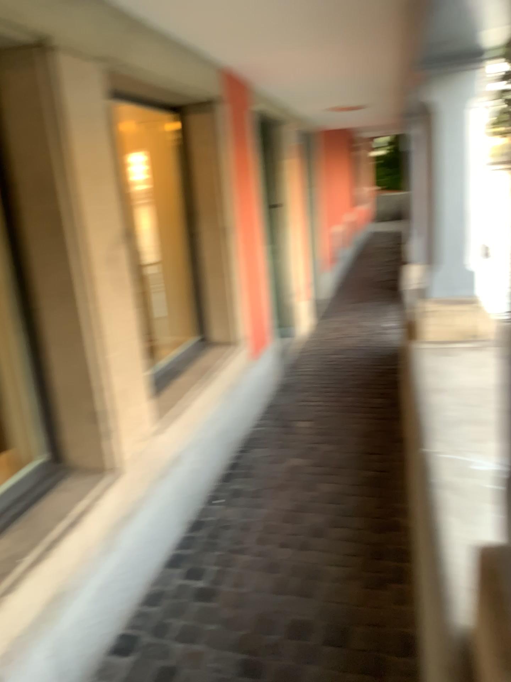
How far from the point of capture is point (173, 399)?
102 inches

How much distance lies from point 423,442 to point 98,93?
59.0 inches

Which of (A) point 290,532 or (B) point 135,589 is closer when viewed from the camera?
(B) point 135,589

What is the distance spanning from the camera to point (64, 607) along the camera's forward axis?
164 centimetres

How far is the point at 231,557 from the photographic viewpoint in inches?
89.0

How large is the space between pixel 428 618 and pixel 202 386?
1.86 m

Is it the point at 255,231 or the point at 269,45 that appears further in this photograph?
the point at 255,231

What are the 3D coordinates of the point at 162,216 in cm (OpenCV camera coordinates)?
(-57, -75, 342)

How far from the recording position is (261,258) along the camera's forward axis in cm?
375

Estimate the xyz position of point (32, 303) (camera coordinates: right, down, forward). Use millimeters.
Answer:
(-752, -118, 1884)

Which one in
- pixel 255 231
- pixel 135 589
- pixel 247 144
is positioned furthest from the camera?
pixel 255 231

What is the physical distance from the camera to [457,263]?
2379 mm

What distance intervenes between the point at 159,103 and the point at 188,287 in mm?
1123

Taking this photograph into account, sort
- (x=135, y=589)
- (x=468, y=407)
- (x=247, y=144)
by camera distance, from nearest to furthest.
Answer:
1. (x=468, y=407)
2. (x=135, y=589)
3. (x=247, y=144)

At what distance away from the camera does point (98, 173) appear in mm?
1852

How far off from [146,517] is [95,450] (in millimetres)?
343

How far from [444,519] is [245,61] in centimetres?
260

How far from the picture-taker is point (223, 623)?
1.92m

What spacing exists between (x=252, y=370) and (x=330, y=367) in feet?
3.51

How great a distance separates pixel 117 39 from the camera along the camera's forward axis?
198cm

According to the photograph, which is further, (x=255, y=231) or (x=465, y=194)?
(x=255, y=231)

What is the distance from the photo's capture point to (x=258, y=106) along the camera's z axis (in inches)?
178

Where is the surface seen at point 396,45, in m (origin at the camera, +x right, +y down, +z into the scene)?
(0.72, -1.52, 2.91)
